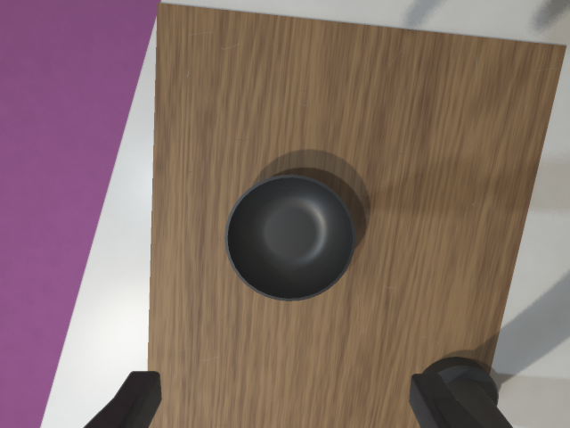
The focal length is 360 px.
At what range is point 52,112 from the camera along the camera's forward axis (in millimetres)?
1250

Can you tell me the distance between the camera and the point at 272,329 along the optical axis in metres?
0.421

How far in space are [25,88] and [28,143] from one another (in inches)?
7.17

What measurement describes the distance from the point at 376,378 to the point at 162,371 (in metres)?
0.255

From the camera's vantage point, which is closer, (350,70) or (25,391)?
(350,70)

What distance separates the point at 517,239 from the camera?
1.306 feet

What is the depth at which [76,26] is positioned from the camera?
119.6cm

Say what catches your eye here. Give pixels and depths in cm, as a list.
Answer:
- bowl (289, 237): 39.5 cm

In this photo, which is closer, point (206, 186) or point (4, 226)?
point (206, 186)

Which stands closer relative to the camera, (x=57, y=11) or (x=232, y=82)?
(x=232, y=82)

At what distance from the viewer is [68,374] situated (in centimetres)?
43.6

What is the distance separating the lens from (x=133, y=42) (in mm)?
1204

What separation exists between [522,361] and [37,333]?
161.1 centimetres

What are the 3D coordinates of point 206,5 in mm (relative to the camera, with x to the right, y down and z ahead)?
(-77, -204, 356)

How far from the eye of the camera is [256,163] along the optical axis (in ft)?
1.258

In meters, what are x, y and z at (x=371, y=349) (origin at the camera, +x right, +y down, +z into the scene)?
(0.102, 0.158, 0.425)

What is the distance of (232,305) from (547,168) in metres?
0.372

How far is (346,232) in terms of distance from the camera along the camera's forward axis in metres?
0.372
